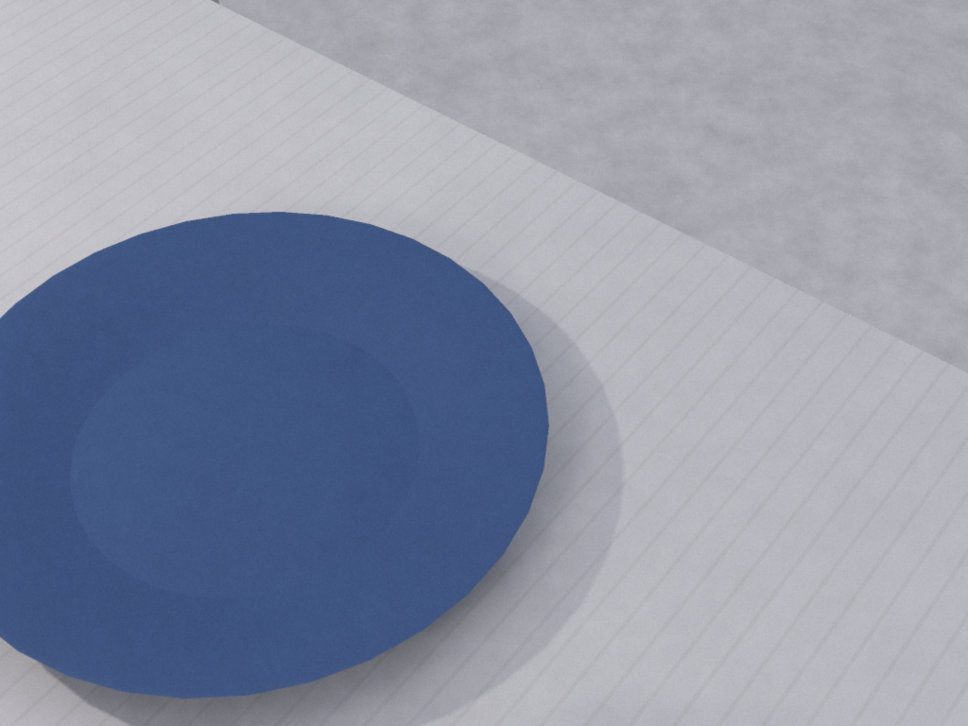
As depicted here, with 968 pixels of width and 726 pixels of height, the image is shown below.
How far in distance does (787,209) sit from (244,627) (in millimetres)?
1675

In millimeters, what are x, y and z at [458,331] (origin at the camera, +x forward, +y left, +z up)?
(620, 11, 14)

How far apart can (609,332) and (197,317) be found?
0.188m

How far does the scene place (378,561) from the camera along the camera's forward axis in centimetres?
55.0

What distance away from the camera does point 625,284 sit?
2.171ft

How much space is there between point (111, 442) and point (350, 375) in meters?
0.106

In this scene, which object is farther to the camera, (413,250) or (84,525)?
(413,250)

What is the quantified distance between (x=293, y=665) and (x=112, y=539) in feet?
0.349

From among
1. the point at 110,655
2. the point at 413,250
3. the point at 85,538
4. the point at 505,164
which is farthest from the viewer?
the point at 505,164

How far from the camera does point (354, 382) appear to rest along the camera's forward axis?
61.7cm

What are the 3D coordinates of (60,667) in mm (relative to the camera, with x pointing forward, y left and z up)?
(501, 151, -109)

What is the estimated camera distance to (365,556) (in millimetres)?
554

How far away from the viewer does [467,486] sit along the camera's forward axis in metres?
0.568

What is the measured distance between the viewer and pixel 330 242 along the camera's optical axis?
0.654 metres

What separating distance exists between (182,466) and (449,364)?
0.122m

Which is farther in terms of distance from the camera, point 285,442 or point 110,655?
point 285,442

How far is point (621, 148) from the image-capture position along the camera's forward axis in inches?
85.72

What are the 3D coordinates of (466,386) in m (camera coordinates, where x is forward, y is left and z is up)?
(0.604, 0.008, -0.010)

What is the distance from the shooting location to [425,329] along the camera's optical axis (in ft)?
2.056

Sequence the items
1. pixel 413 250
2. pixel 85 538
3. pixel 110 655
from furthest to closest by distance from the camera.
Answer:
pixel 413 250 > pixel 85 538 > pixel 110 655

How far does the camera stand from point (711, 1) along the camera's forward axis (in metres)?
2.441

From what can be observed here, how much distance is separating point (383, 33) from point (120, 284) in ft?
5.984

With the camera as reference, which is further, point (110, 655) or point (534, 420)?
point (534, 420)
